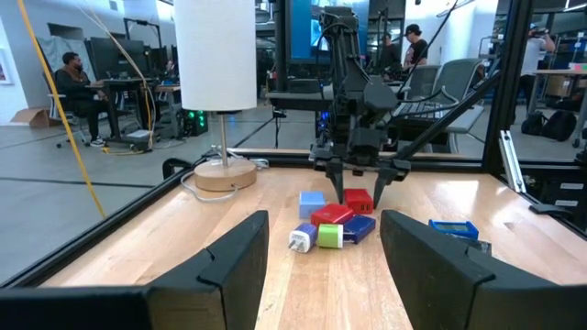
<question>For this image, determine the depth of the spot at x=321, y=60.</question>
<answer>It's 119 cm away.</answer>
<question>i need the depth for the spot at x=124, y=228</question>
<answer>It's 49 cm away.</answer>
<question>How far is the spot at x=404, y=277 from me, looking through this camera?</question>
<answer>Depth: 9 cm.</answer>
